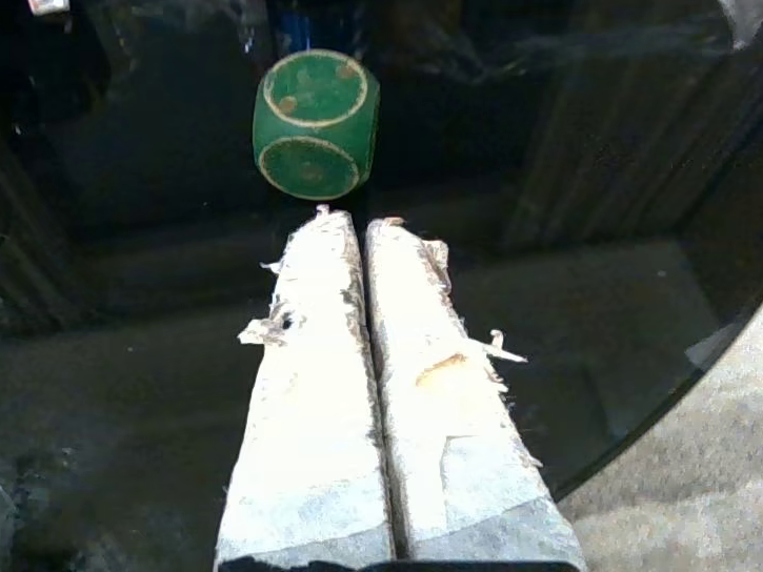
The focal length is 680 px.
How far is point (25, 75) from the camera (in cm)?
38.1
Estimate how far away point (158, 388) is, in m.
0.29
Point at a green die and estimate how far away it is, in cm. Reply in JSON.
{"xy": [314, 126], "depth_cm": 28.1}
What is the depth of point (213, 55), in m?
0.38
